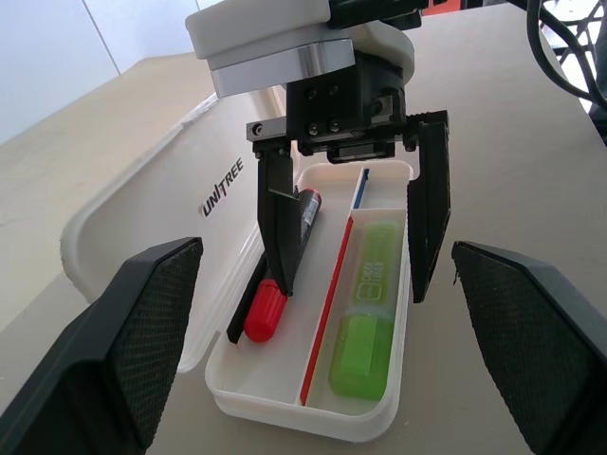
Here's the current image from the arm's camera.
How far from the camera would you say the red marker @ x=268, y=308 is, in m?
0.194
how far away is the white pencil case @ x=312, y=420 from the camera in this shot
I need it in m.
0.147
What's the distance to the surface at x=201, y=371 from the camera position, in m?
0.186
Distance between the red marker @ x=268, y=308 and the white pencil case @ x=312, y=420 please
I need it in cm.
6.2
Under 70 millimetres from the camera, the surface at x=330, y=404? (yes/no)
No
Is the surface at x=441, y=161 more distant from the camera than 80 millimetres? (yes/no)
Yes
